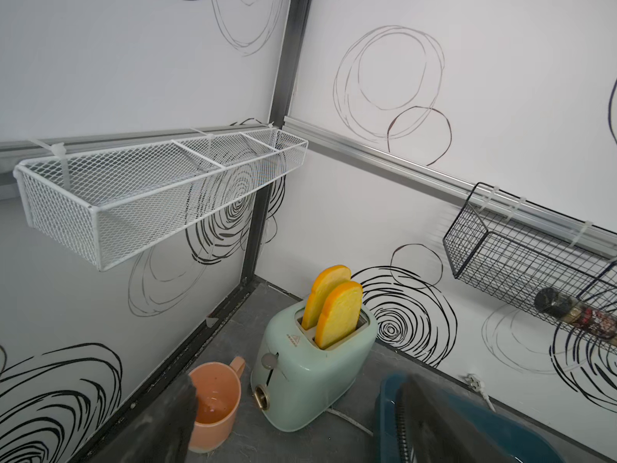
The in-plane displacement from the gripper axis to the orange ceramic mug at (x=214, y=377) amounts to 137 mm left and 299 mm down.
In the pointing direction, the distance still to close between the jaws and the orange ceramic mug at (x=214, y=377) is 217 mm.
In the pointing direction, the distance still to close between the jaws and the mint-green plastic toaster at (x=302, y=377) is 188 mm.
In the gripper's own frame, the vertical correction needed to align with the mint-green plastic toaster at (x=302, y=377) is 259 mm down.
